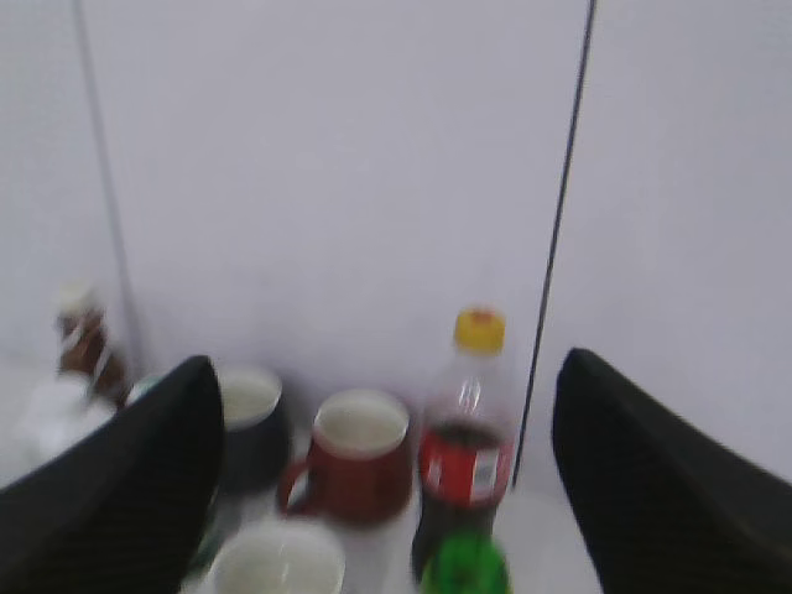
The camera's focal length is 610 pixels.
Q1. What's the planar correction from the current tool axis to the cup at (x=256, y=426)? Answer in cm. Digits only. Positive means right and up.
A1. (-10.9, -25.2)

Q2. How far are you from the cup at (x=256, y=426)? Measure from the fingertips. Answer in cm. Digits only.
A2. 41.7

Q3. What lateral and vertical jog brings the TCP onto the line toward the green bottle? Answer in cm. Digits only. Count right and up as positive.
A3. (+5.0, -25.3)

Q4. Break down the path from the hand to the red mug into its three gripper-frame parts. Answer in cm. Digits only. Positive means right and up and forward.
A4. (-2.4, -24.9, +26.2)

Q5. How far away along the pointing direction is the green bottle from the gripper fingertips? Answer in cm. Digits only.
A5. 17.4

